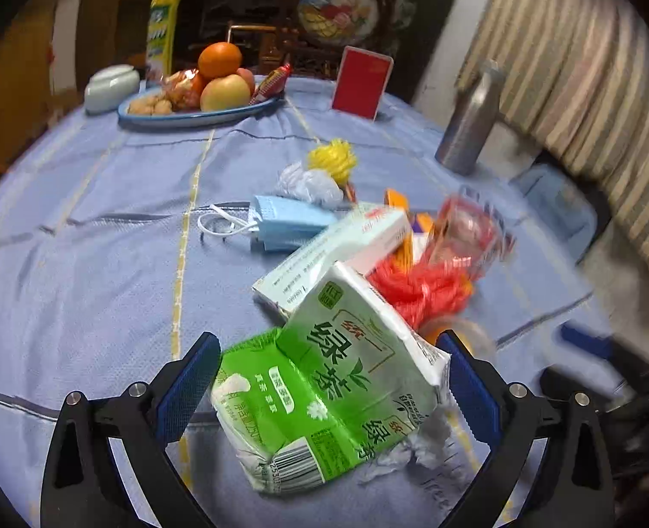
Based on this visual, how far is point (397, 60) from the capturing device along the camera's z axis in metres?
1.337

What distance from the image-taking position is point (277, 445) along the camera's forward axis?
0.091 m

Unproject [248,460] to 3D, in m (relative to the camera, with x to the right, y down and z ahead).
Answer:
(-0.032, 0.080, 0.083)

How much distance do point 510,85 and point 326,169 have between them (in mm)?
1293

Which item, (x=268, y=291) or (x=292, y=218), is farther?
(x=292, y=218)

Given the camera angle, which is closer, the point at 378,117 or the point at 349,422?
the point at 349,422

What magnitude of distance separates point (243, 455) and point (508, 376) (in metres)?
0.194

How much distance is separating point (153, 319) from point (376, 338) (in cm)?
13.3

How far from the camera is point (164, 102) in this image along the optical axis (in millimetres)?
312

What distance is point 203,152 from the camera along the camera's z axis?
26.9 centimetres

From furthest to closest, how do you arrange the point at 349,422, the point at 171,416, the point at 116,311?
1. the point at 116,311
2. the point at 349,422
3. the point at 171,416

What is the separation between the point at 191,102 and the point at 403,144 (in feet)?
1.223

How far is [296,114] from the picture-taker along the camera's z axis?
41.8 cm

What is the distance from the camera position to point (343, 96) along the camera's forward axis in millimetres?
454

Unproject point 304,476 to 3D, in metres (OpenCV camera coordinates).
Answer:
(-0.009, 0.090, 0.085)

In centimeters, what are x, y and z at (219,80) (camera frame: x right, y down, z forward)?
(-16.2, -27.8, 30.9)

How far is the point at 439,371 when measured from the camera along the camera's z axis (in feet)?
0.266

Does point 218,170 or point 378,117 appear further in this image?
point 378,117

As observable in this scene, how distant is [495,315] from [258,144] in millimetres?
326

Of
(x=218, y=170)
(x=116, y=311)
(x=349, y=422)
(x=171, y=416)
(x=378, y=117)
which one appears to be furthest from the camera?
(x=378, y=117)

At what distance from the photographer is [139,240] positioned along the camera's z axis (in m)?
0.170

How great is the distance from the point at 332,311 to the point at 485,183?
0.441 metres

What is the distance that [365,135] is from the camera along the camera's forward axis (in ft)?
1.342
